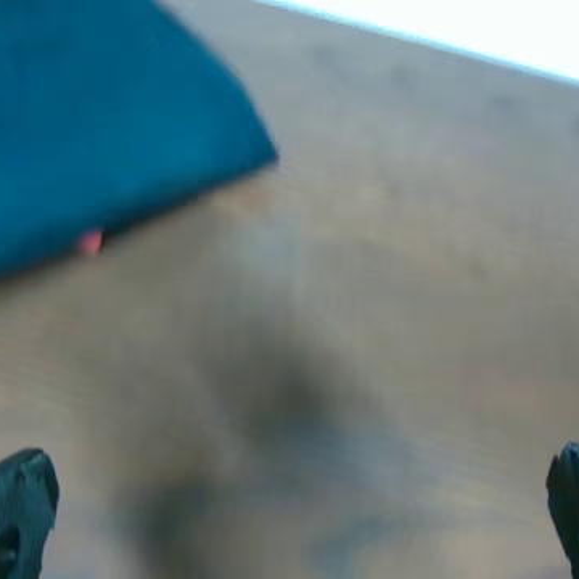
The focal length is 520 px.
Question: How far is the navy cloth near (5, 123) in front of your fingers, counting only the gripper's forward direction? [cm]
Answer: The navy cloth near (5, 123) is 23.0 centimeters ahead.

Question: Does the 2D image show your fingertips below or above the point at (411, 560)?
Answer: In the 2D image, the fingertips are above the point at (411, 560).

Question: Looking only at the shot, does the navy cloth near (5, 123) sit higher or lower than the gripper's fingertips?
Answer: In the shot, the navy cloth near (5, 123) appears higher than the gripper's fingertips.

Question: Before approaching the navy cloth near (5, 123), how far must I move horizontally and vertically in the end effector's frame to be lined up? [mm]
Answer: It's 167 millimeters left and 29 millimeters up.

